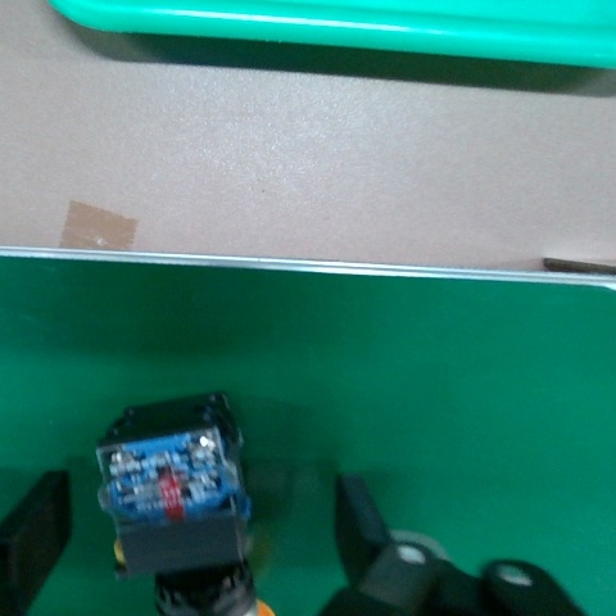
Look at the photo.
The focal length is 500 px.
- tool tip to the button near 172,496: 4 centimetres.
